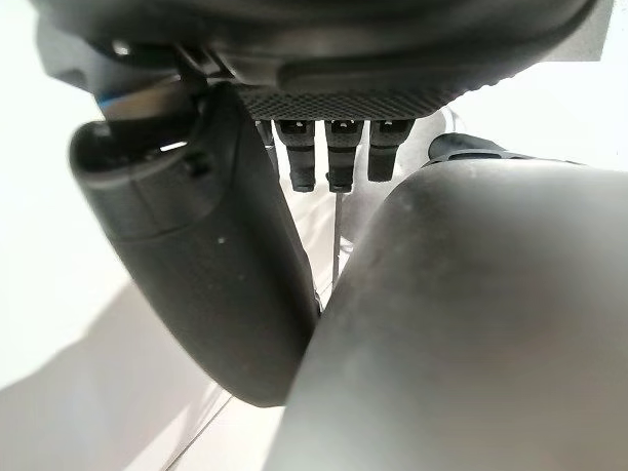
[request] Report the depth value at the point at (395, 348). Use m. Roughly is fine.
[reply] 0.06 meters
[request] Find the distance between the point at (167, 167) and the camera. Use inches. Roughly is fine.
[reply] 2 inches
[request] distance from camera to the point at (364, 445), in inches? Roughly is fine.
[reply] 2 inches
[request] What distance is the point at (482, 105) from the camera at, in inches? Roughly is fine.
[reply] 25 inches
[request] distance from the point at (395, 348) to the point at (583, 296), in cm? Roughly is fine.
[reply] 4 centimeters
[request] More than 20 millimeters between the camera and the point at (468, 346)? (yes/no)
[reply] Yes
